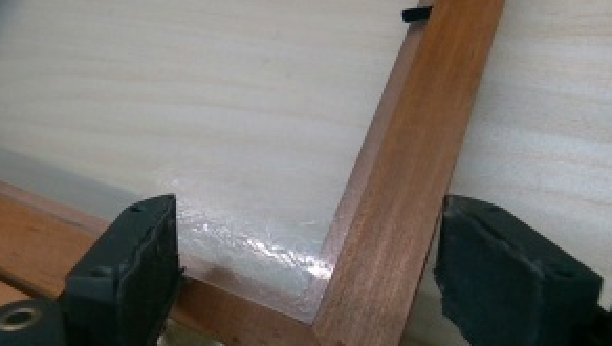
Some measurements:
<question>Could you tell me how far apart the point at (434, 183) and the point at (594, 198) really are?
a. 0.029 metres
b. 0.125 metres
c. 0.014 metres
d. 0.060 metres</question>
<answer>d</answer>
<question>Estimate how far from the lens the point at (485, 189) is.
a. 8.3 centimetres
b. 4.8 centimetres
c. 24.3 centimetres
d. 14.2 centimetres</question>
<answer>d</answer>
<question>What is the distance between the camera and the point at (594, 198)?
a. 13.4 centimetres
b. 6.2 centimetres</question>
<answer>a</answer>
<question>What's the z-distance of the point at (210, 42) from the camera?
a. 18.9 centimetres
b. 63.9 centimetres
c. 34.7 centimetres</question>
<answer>a</answer>
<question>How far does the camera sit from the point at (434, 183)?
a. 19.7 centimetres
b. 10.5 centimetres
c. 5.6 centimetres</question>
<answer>b</answer>
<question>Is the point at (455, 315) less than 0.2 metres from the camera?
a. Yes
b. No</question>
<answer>a</answer>
